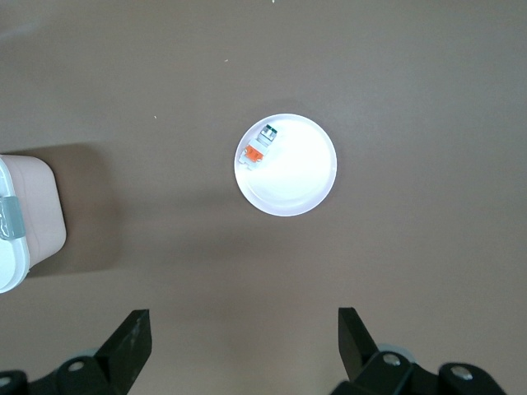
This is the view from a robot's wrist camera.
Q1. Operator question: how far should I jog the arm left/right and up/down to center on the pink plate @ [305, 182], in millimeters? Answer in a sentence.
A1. That's 89 mm to the right and 40 mm up.

